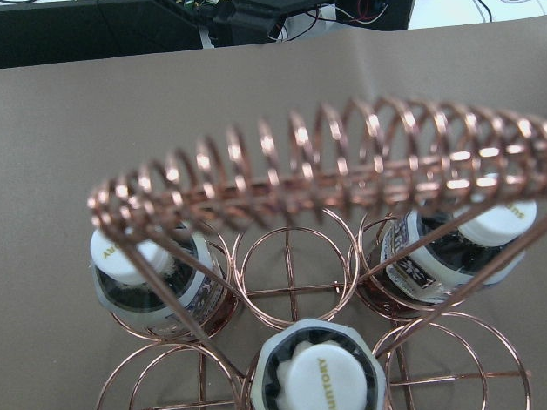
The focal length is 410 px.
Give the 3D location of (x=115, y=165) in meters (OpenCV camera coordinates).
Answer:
(-0.169, -0.042, 0.435)

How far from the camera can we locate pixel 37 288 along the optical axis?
384 millimetres

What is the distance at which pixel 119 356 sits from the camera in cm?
35.9

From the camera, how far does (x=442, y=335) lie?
361mm

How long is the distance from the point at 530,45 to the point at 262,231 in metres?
0.399

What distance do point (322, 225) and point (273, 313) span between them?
0.098m

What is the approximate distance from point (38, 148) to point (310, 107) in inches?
11.97

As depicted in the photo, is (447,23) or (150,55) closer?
(150,55)

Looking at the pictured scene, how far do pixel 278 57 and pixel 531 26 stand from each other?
1.047ft

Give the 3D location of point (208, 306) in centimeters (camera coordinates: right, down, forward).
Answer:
(-4.0, 6.3, 24.9)

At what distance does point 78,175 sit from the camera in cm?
43.1

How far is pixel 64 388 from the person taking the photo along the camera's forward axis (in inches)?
13.75

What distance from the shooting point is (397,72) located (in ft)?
1.564

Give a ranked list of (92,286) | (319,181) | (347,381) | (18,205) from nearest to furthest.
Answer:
(319,181) < (347,381) < (92,286) < (18,205)

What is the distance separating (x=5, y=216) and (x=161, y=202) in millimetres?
403

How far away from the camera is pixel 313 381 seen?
6.18 inches

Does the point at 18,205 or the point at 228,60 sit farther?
the point at 228,60

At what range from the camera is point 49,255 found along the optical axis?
397mm

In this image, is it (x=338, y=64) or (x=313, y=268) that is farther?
(x=338, y=64)

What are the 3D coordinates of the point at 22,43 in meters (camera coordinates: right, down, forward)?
(-0.310, -0.200, 0.498)

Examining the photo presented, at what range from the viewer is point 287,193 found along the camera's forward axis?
3.65 inches

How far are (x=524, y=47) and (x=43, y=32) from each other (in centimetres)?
58.3

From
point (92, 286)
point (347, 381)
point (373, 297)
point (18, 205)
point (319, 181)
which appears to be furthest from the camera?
point (18, 205)
